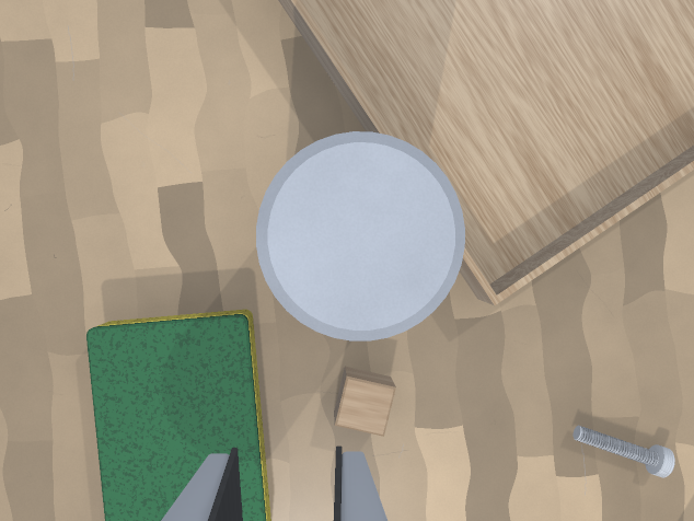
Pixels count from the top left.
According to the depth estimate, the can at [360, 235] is 18 centimetres from the camera.
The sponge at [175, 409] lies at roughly 28 centimetres from the camera.
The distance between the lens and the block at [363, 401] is 29 centimetres.
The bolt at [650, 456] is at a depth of 31 centimetres.
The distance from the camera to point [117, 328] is 28 centimetres.
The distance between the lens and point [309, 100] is 30 centimetres.
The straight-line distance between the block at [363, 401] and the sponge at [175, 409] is 9 centimetres.
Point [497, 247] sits 31 centimetres from the camera.
